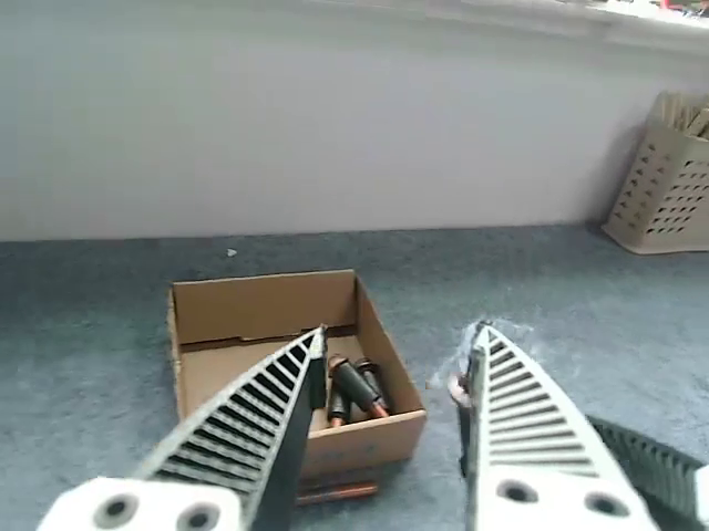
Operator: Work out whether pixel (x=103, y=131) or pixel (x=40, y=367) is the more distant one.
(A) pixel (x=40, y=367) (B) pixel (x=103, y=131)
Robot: B
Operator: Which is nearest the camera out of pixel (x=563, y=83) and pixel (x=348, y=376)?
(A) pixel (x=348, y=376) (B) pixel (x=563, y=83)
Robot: A
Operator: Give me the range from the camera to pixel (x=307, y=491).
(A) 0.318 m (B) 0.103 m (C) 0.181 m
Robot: A
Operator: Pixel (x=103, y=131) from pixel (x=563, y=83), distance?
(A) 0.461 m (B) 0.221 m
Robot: A
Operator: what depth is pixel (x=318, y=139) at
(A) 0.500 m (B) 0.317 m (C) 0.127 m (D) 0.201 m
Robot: A
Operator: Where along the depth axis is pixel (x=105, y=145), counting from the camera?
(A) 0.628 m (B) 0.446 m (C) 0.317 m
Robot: B
